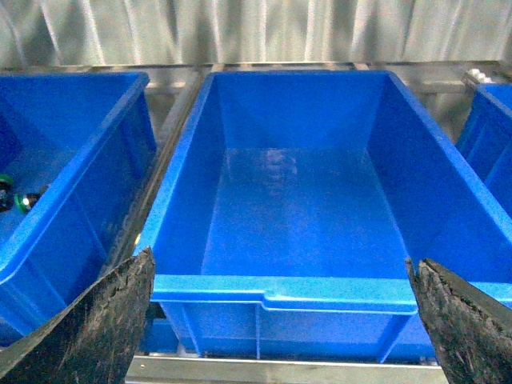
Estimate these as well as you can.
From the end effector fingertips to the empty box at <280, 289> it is sixteen centimetres.
